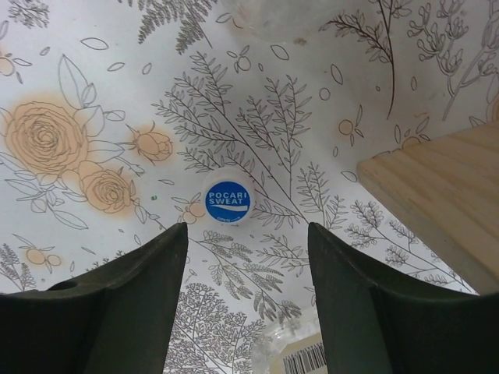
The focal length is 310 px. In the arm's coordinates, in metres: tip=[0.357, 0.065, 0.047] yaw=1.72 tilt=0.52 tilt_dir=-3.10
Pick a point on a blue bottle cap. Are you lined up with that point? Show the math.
Blue bottle cap: pixel (228, 199)
Where the gripper would land: (245, 211)
Offset right in the picture: about -0.010 m
Offset up in the picture: about 0.008 m
Picture right, in the arm's axes = (cos(yaw), sin(yaw)) = (cos(1.72), sin(1.72)) = (-0.149, 0.989)
Picture up, in the arm's axes = (-sin(yaw), cos(yaw)) = (-0.989, -0.149)
Move = offset right * picture right + offset up * picture up = -0.010 * (-0.149, 0.989) + 0.008 * (-0.989, -0.149) = (-0.006, -0.011) m
New position = tip + move = (0.357, 0.065) + (-0.006, -0.011) = (0.351, 0.054) m
Distance to move = sqrt((-0.006)^2 + (-0.011)^2) = 0.013 m
Lined up (within 0.02 m)? 0.013 < 0.02, so yes
